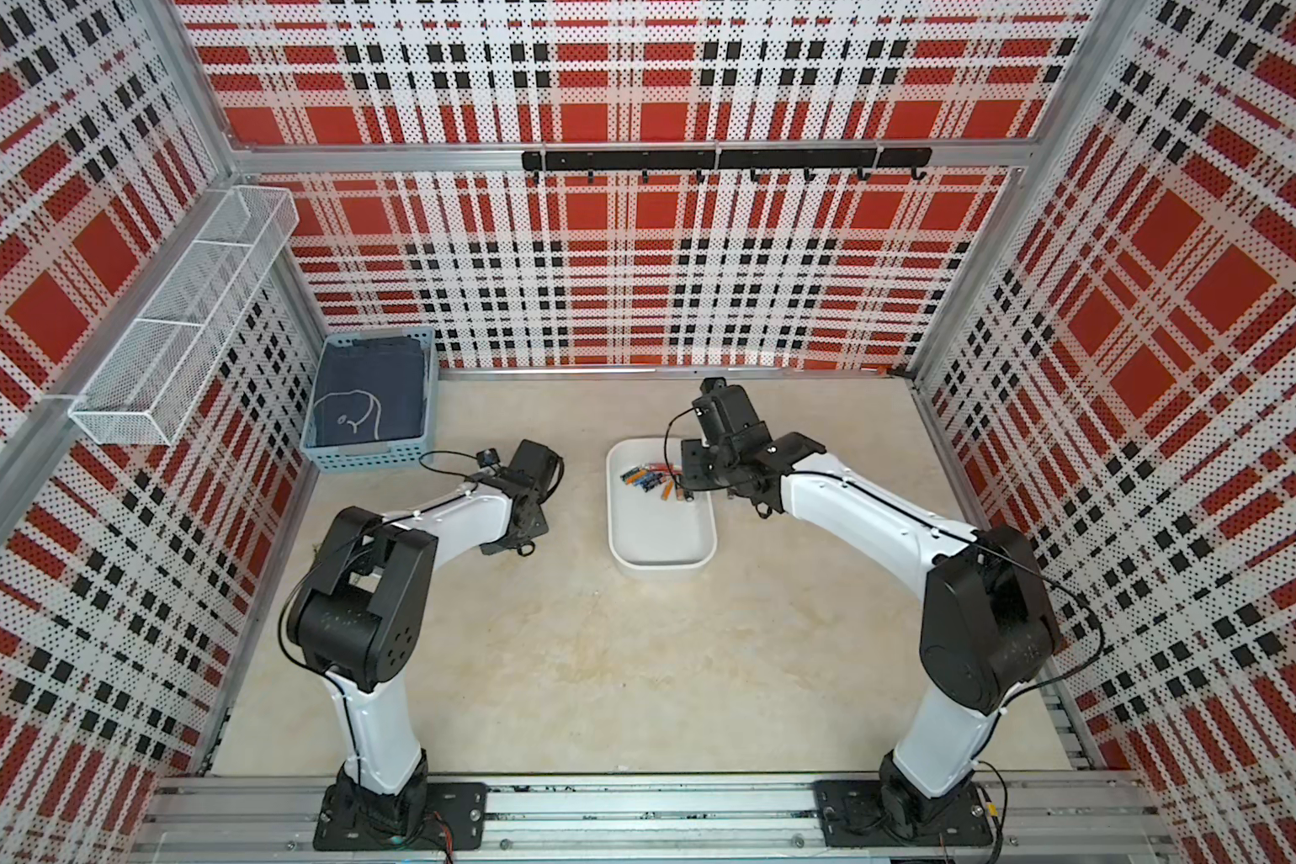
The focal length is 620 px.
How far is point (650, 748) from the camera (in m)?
0.812
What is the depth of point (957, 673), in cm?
49.3
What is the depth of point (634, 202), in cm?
100.6
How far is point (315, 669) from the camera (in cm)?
52.6
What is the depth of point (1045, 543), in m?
0.936
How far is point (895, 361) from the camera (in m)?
1.255
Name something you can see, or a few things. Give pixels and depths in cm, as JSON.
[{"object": "folded navy blue cloth", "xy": [368, 392], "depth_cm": 109.5}, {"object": "aluminium base rail", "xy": [738, 852], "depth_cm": 73.3}, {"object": "white wire mesh shelf", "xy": [151, 381], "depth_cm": 70.3}]
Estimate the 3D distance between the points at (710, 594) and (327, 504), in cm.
66.3
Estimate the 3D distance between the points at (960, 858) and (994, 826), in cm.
5.6
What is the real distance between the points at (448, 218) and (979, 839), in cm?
113.3
